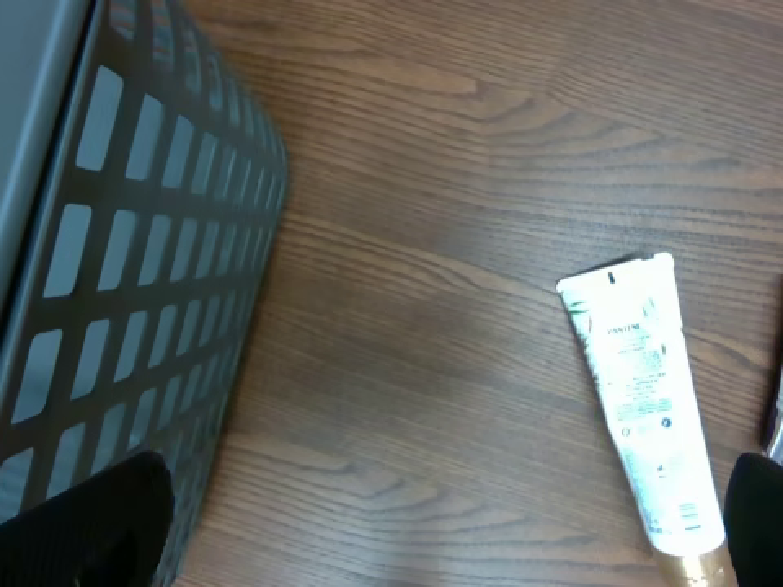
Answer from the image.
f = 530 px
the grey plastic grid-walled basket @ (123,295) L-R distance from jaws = Left by 10.6cm
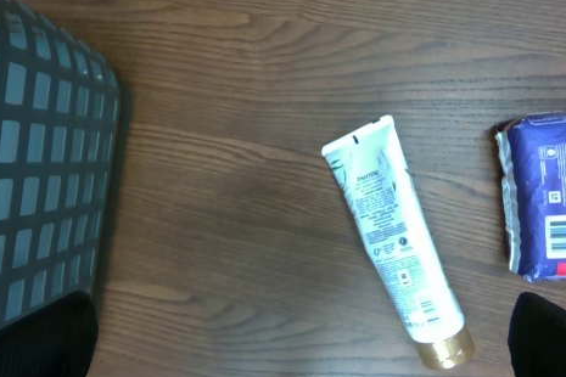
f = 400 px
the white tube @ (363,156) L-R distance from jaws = Right by 5.9cm
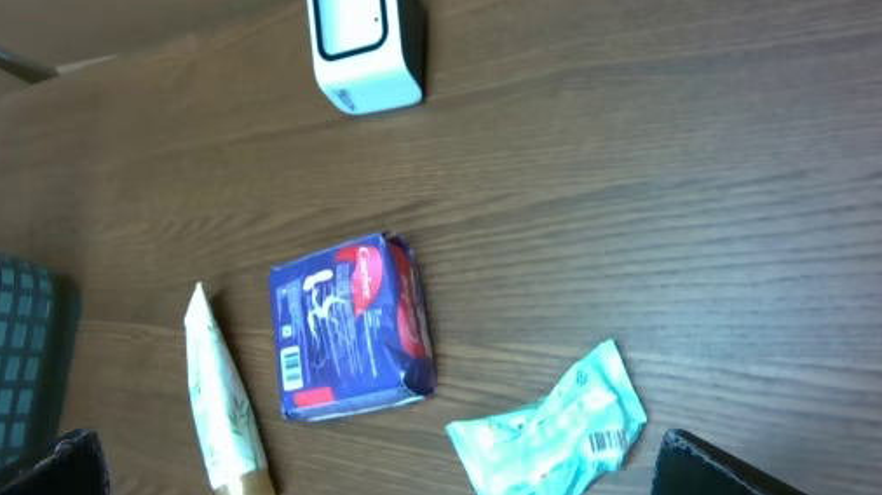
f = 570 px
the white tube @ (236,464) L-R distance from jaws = Left by 12.1cm
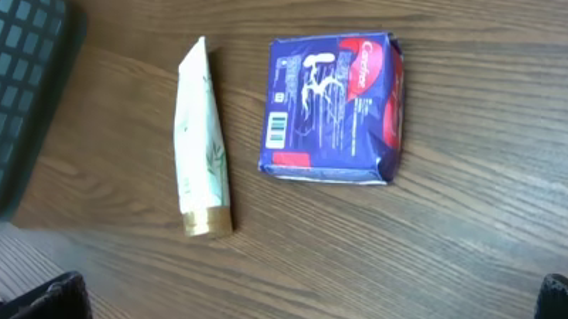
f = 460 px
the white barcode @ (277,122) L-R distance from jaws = Left by 3.1cm
